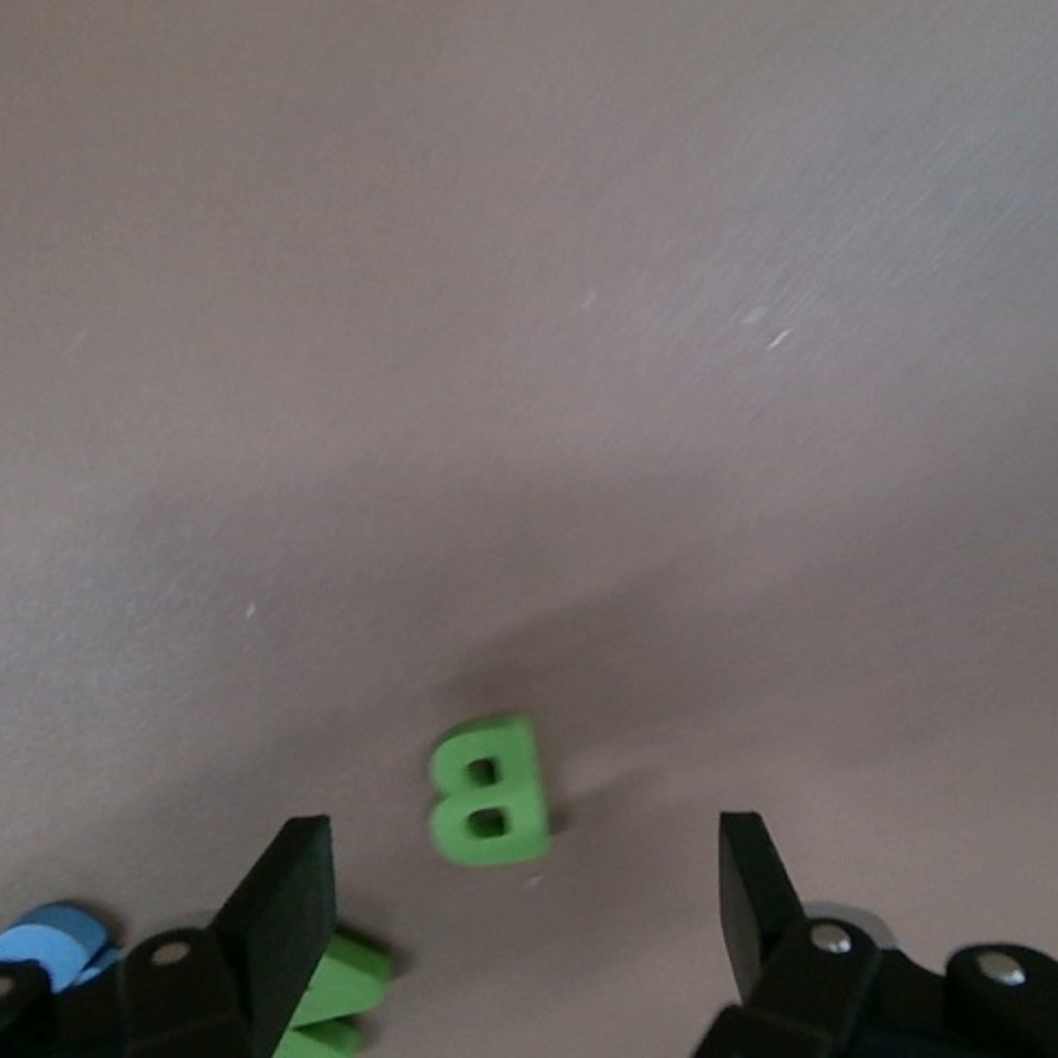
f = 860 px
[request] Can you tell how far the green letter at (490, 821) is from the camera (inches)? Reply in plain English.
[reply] The depth of the green letter at (490, 821) is 8 inches.
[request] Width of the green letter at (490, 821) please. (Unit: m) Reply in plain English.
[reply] The real width of the green letter at (490, 821) is roughly 0.02 meters.
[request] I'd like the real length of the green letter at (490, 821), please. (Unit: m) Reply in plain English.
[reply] The maximum extent of the green letter at (490, 821) is roughly 0.03 meters.
